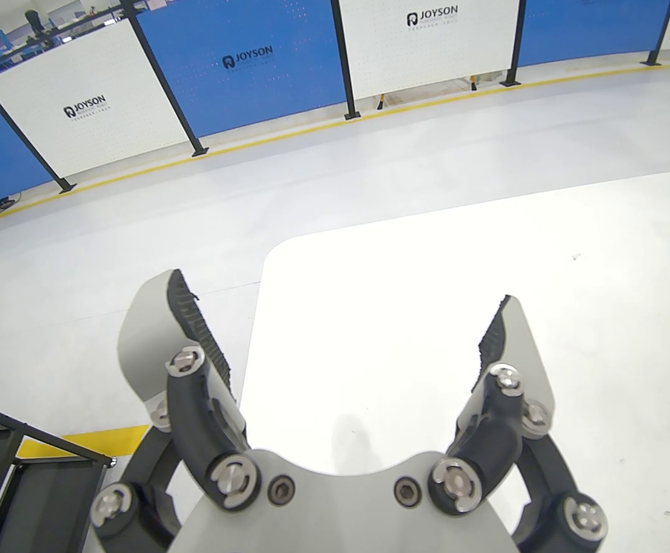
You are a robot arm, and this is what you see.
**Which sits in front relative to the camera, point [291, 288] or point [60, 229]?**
Point [291, 288]

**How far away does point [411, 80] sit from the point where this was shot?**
2.55 m

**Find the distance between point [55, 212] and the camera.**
2.56 m

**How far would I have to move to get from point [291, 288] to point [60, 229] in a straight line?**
2.89 m

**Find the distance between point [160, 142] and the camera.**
2.66 m

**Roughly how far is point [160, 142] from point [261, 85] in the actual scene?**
1.05 m

